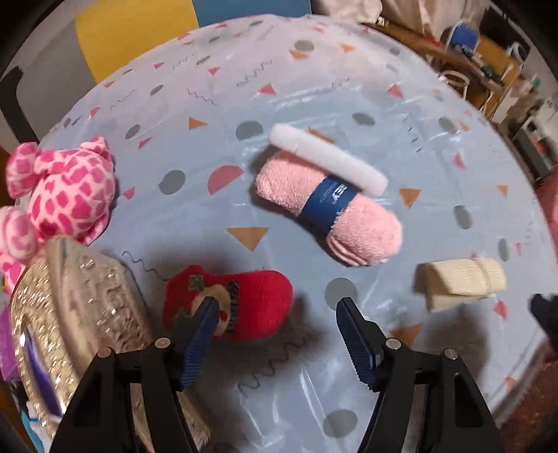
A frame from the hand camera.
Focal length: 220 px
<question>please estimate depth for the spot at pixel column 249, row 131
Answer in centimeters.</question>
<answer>21.2 cm</answer>
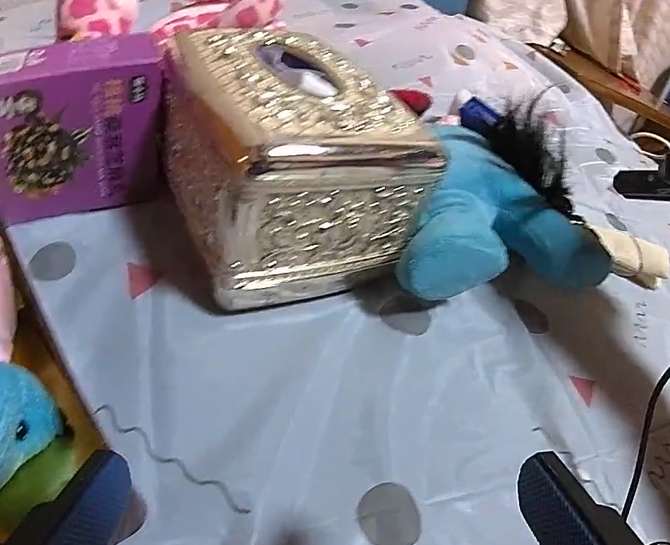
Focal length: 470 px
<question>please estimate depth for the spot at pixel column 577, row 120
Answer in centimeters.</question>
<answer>57.2 cm</answer>
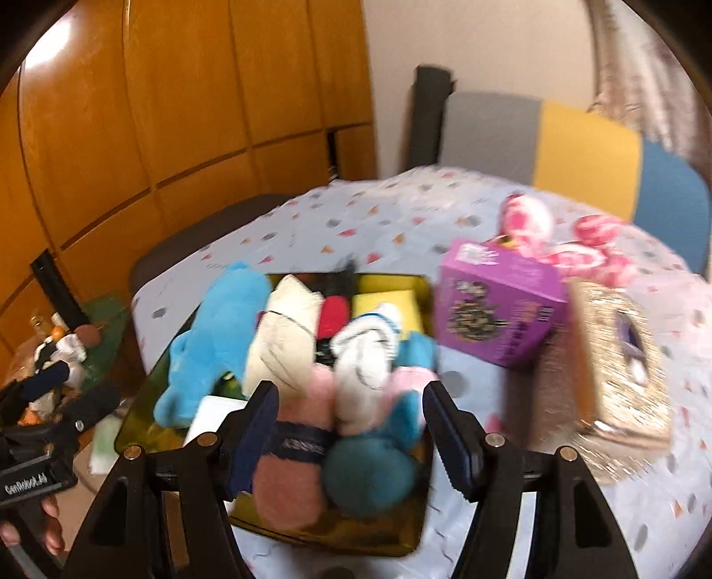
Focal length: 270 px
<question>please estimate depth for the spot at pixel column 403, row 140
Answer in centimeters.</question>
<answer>120.3 cm</answer>
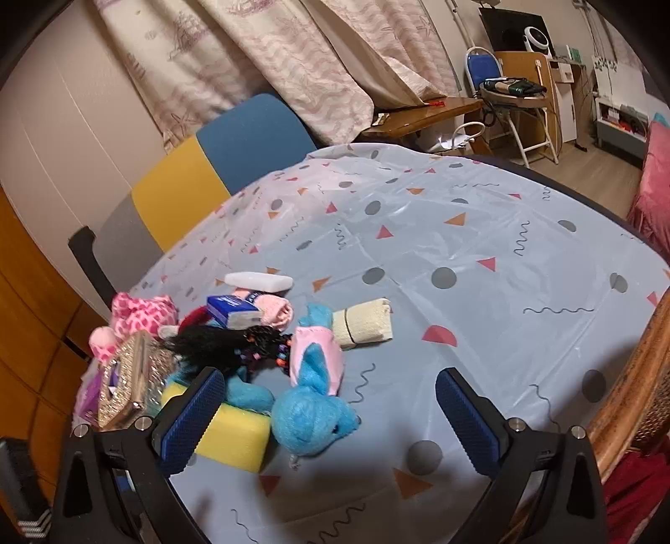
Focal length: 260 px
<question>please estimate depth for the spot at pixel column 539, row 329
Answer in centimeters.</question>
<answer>18.0 cm</answer>
